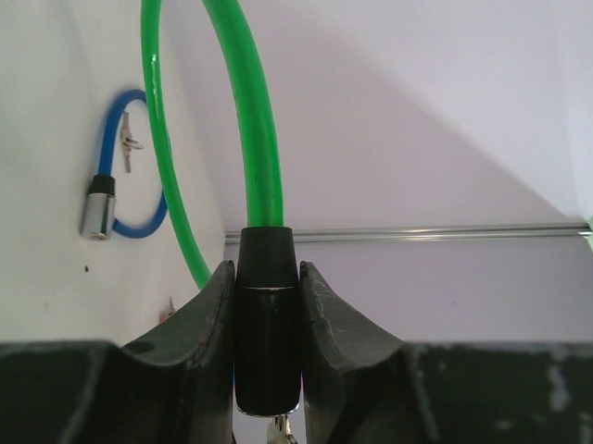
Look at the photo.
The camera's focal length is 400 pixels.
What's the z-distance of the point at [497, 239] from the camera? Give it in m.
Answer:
Around 1.058 meters.
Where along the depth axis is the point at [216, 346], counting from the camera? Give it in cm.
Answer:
About 8.2 centimeters from the camera.
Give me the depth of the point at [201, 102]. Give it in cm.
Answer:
It's about 70.5 centimeters away.
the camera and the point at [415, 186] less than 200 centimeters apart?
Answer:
yep
